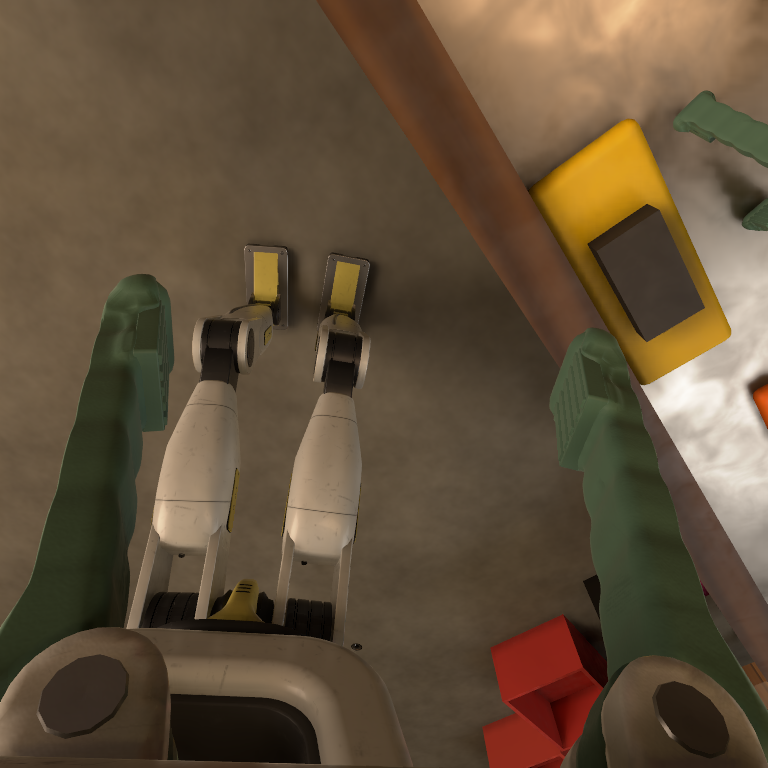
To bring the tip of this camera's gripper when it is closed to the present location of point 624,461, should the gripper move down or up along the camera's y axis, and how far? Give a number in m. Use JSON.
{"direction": "down", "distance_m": 0.031}

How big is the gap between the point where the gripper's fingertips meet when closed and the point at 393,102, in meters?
0.334

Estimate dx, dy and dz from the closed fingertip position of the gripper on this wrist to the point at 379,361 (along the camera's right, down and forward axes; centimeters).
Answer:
(-0.9, -5.1, 135.2)

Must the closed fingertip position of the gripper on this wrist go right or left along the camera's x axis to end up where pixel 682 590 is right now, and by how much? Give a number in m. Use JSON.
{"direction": "right", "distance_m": 0.055}

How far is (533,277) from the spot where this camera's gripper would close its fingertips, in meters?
0.378

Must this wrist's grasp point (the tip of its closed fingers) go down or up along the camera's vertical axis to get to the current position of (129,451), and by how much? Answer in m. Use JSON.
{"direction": "down", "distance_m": 0.026}

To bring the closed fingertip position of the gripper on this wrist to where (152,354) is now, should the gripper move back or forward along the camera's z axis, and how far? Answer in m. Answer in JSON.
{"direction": "back", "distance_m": 0.045}

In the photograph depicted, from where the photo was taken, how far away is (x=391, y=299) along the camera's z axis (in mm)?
1434

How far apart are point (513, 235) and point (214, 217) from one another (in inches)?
39.79

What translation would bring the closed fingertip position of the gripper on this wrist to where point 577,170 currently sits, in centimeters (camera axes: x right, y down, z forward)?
(17.7, -17.9, 30.6)

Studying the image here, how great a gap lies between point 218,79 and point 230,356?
0.685m

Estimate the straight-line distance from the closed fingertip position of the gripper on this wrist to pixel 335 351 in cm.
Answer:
72.9

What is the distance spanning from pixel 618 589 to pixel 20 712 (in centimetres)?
9.6

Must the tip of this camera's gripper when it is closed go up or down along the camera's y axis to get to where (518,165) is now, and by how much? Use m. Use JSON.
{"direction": "up", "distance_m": 0.190}

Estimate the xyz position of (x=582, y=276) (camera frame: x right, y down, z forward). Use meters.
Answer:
(0.198, -0.107, 0.535)

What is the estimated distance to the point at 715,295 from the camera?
555mm

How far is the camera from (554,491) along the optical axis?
1.808 metres

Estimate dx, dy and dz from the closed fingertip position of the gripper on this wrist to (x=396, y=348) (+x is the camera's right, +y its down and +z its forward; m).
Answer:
(0.039, -0.087, 1.333)

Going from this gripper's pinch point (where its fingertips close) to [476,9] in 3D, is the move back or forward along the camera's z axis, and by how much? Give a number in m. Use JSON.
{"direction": "forward", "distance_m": 0.260}

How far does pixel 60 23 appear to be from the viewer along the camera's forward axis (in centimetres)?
109.9
